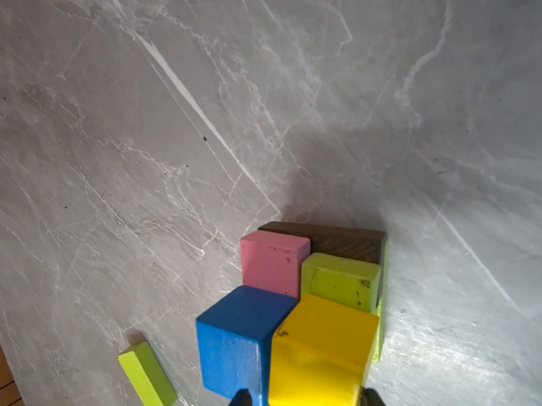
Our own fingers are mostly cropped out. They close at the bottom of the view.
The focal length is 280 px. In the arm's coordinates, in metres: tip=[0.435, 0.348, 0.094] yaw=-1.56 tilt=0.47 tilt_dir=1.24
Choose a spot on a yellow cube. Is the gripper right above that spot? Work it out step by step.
Yellow cube: pixel (324, 335)
Where the gripper would land: (303, 403)
Offset right in the picture ≈ 0.005 m
Offset up in the picture ≈ 0.023 m
Picture right, in the arm's axes = (cos(yaw), sin(yaw)) = (cos(-1.56), sin(-1.56)) = (0.011, -1.000)
Picture up, in the arm's axes = (-sin(yaw), cos(yaw)) = (1.000, 0.011)
Move = offset right × picture right + offset up × picture up = 0.005 × (0.011, -1.000) + 0.023 × (1.000, 0.011) = (0.023, -0.005) m
New position = tip + move = (0.435, 0.348) + (0.023, -0.005) = (0.458, 0.343) m
Distance to move = √(0.023² + (-0.005)²) = 0.024 m
Lined up (within 0.02 m)? 0.024 ≥ 0.02, so no
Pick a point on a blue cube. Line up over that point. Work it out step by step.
Blue cube: pixel (238, 325)
Where the gripper would land: (303, 403)
Offset right in the picture ≈ -0.028 m
Offset up in the picture ≈ 0.019 m
Picture right, in the arm's axes = (cos(yaw), sin(yaw)) = (cos(-1.56), sin(-1.56)) = (0.011, -1.000)
Picture up, in the arm's axes = (-sin(yaw), cos(yaw)) = (1.000, 0.011)
Move = offset right × picture right + offset up × picture up = -0.028 × (0.011, -1.000) + 0.019 × (1.000, 0.011) = (0.019, 0.028) m
New position = tip + move = (0.435, 0.348) + (0.019, 0.028) = (0.454, 0.376) m
Distance to move = √(0.019² + 0.028²) = 0.034 m
Lined up before moving (within 0.02 m)? 0.034 ≥ 0.02, so no
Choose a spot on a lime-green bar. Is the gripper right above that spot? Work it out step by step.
Lime-green bar: pixel (146, 375)
Where the gripper would land: (303, 403)
Offset right in the picture ≈ -0.182 m
Offset up in the picture ≈ -0.105 m, ignoring height (the point only appears above the landing spot because of the viewpoint)
Picture right, in the arm's axes = (cos(yaw), sin(yaw)) = (cos(-1.56), sin(-1.56)) = (0.011, -1.000)
Picture up, in the arm's axes = (-sin(yaw), cos(yaw)) = (1.000, 0.011)
Move = offset right × picture right + offset up × picture up = -0.182 × (0.011, -1.000) + (-0.105) × (1.000, 0.011) = (-0.107, 0.181) m
New position = tip + move = (0.435, 0.348) + (-0.107, 0.181) = (0.328, 0.529) m
Distance to move = √((-0.107)² + 0.181²) = 0.210 m
Lined up (within 0.02 m)? 0.210 ≥ 0.02, so no
